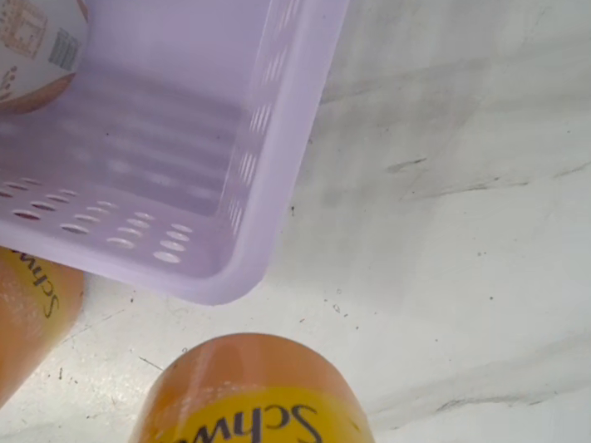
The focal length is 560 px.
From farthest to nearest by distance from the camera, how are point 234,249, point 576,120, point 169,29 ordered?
point 576,120 > point 169,29 > point 234,249

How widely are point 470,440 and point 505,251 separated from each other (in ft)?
0.285

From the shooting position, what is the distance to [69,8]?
19.5cm

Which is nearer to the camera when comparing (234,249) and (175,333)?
(234,249)

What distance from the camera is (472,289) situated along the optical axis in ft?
0.847

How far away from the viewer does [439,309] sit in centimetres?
25.8

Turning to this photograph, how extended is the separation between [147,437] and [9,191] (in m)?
0.129

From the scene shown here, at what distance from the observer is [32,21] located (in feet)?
0.551

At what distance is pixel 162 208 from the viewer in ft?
0.774

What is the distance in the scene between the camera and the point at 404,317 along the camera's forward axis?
10.10 inches

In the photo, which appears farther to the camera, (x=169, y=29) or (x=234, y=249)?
(x=169, y=29)

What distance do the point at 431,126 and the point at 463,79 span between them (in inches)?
0.80

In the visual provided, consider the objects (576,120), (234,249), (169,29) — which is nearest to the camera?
(234,249)

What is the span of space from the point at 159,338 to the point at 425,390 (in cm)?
12.7

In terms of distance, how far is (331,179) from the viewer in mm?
246

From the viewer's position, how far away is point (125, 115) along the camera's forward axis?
0.232 meters

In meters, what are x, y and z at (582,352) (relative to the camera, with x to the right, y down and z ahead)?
(0.133, 0.059, 0.268)

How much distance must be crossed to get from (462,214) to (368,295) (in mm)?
51

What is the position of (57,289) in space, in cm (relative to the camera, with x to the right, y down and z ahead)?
(-8.9, 2.4, 19.9)

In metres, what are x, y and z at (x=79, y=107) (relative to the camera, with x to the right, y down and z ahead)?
(-0.088, -0.041, 0.230)

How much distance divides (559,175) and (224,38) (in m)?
0.150

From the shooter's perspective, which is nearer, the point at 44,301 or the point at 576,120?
the point at 44,301

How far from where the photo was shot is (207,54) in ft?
0.763
